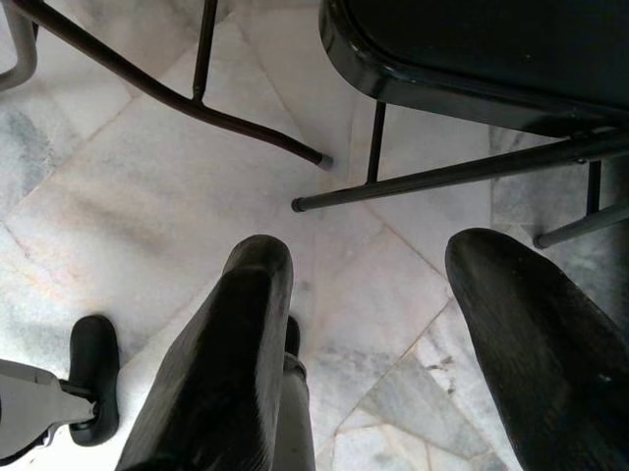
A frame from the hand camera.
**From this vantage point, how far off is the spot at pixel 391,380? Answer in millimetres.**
656

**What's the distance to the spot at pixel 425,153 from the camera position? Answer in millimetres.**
705

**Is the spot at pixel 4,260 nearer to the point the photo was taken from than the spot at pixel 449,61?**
no

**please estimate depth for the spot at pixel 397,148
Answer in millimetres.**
703

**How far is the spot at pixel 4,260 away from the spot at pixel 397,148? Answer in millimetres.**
686

